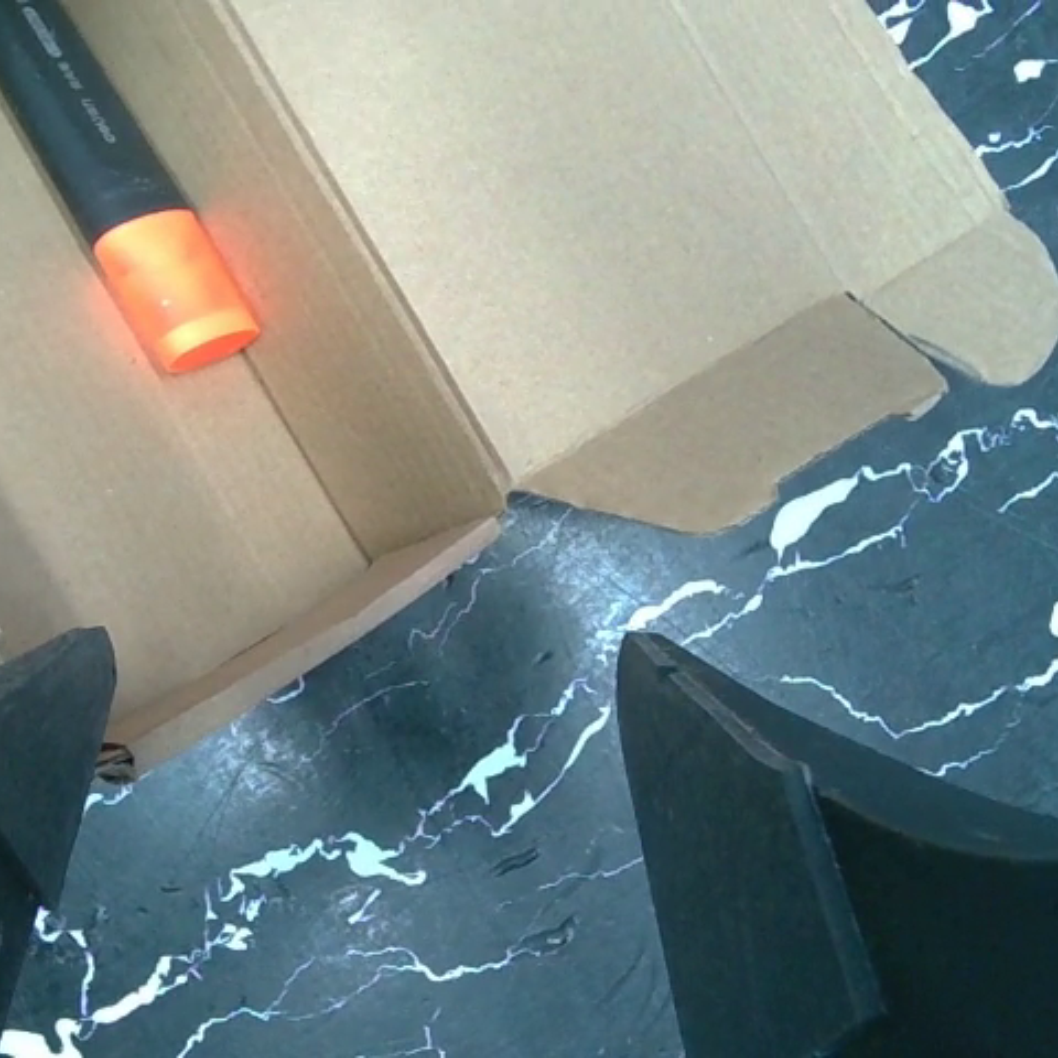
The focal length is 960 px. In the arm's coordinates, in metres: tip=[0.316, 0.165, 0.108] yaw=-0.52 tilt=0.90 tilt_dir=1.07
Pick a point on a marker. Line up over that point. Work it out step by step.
Marker: pixel (168, 281)
Going straight down, the gripper lands at: (380, 620)
Error right in the image ~ -0.046 m
Error up in the image ~ 0.078 m
Image right, in the arm's axes = (cos(yaw), sin(yaw)) = (cos(-0.52), sin(-0.52)) = (0.868, -0.497)
Image up, in the arm's axes = (-sin(yaw), cos(yaw)) = (0.497, 0.868)
Move = error right * image right + error up * image up = -0.046 * (0.868, -0.497) + 0.078 * (0.497, 0.868) = (-0.001, 0.091) m
New position = tip + move = (0.316, 0.165) + (-0.001, 0.091) = (0.315, 0.256) m
Length of the move = sqrt((-0.001)**2 + 0.091**2) = 0.091 m
Lined up to begin with (within 0.02 m)? 0.091 >= 0.02, so no
